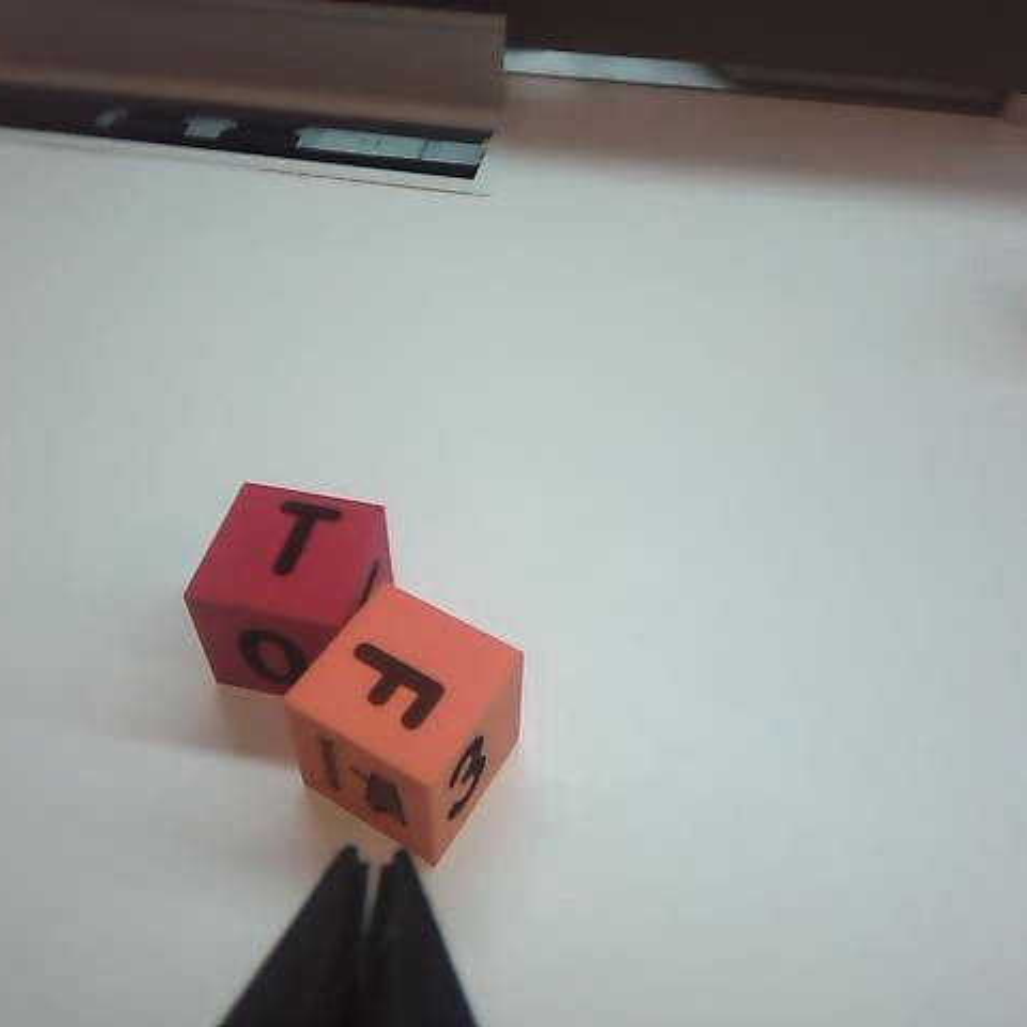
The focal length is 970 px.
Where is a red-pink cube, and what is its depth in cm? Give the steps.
Location: (281, 585)
Endpoints: (234, 685), (335, 497)
Size in the image = √((335 − 234)² + (685 − 497)²) = 213 px
True size ≈ 7.3 cm
Depth = focal length × true size ÷ size in the image = 970 × 7.3 ÷ 213 = 33.2 cm
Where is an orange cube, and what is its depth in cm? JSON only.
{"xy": [405, 724], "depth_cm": 26.9}
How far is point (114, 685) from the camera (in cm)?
33.7
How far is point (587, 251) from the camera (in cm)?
51.4
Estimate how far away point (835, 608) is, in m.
0.357
